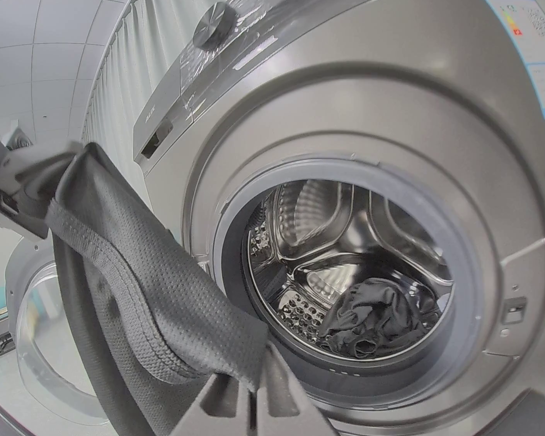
<question>What's the distance from my viewpoint to point (279, 87)? A rough figure will do.</question>
<answer>167 mm.</answer>
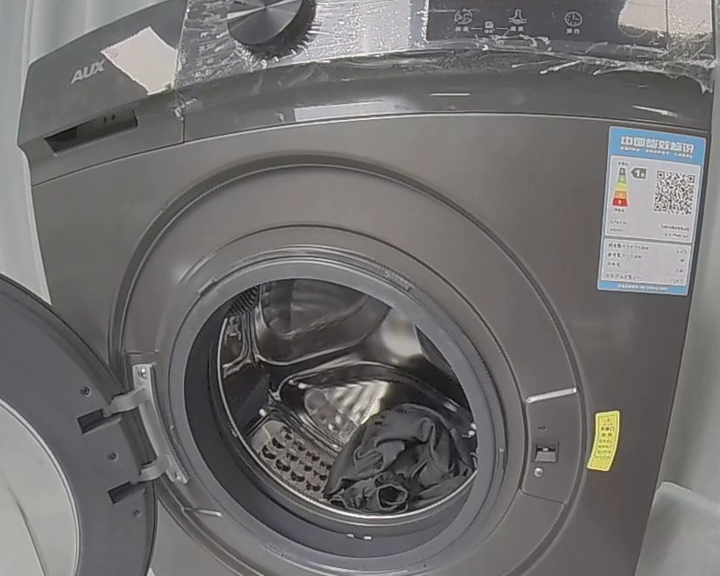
<question>What's the distance from my viewpoint to point (210, 376)? A rough figure will do.</question>
<answer>491 mm.</answer>
